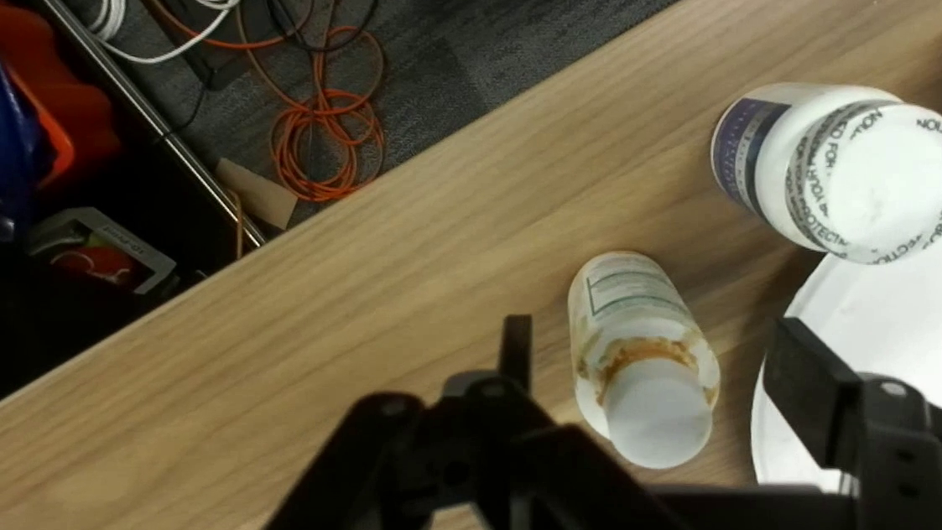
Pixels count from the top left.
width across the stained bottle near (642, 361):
0.040 m.
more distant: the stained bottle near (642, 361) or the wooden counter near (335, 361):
The wooden counter.
